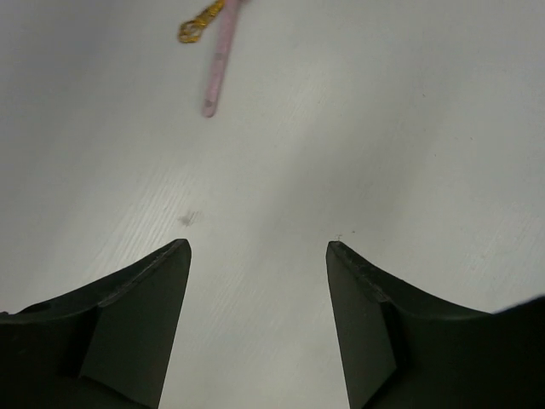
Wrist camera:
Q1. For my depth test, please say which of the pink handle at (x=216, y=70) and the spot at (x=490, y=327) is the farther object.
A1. the pink handle at (x=216, y=70)

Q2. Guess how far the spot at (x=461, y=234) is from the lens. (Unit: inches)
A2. 13.7in

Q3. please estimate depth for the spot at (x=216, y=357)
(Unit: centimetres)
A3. 33.2cm

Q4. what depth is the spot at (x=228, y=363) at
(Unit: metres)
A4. 0.334m

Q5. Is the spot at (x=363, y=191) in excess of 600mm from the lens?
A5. no

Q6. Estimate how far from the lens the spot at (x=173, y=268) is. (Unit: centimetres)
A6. 12.7cm

